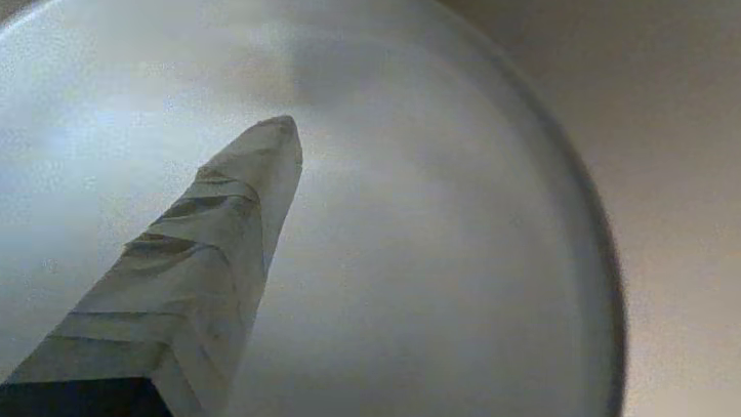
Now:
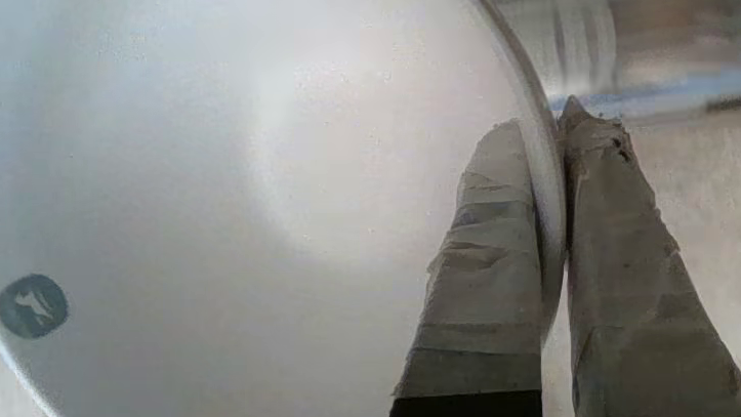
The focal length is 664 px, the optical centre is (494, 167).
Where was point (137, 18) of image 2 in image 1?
moved
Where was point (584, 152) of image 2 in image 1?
on the gripper
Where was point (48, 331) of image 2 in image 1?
moved
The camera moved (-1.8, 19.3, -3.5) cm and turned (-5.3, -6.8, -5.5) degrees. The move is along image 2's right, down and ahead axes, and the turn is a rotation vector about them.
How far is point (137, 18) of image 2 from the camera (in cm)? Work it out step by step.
Same point in image 1: it moved, so can't triangulate
Depth ≈ 13.7 cm
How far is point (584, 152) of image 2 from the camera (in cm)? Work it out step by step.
Same point in image 1: it moves with the camera, so can't triangulate
Depth ≈ 11.0 cm
